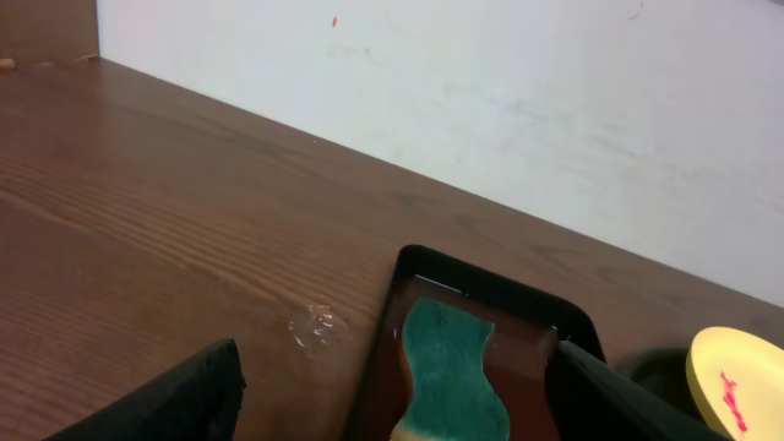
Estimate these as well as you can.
> I want to know the distance between the gripper fingertips and the green scouring sponge at pixel (x=456, y=412).
The gap is 18.0 centimetres.
